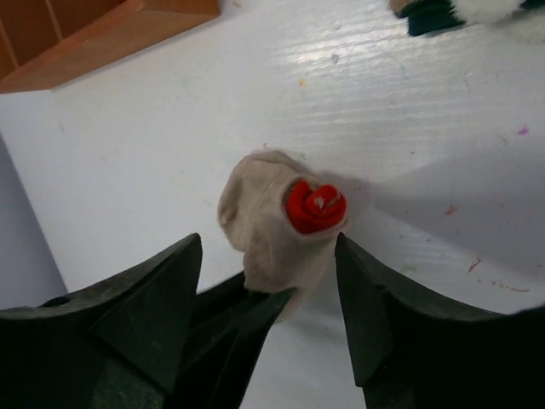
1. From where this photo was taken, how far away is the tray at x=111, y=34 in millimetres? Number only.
182
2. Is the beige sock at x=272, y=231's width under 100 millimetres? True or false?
True
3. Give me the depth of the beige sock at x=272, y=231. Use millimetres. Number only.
163
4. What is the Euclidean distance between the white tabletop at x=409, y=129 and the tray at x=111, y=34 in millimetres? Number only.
164
